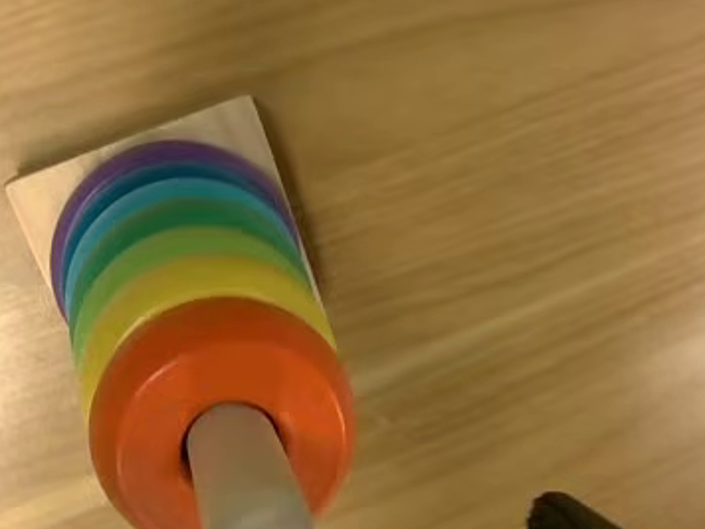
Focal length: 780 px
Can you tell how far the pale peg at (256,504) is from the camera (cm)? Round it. 11 centimeters
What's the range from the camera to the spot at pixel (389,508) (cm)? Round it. 32 centimeters
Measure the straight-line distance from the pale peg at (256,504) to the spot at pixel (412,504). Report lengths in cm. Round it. 23 centimeters
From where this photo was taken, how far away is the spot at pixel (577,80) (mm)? 299 millimeters
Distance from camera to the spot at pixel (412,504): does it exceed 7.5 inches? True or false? True
